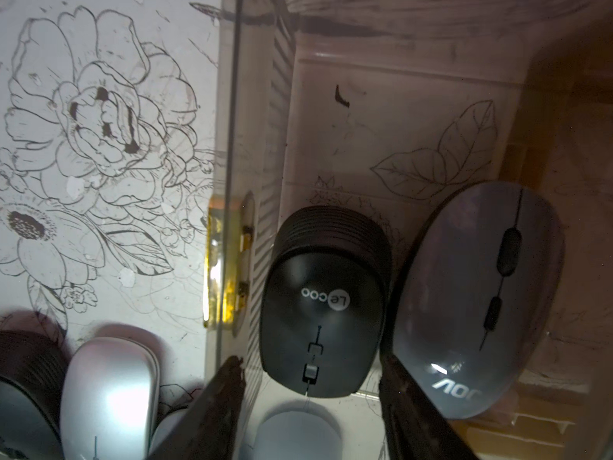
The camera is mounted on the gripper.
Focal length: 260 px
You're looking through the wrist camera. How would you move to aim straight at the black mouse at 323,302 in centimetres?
right by 0.4 centimetres; up by 1.2 centimetres
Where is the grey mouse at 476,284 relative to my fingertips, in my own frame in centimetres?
right by 6.6 centimetres; up by 2.0 centimetres; forward by 2.2 centimetres
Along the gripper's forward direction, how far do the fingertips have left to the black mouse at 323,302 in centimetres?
2.0 centimetres
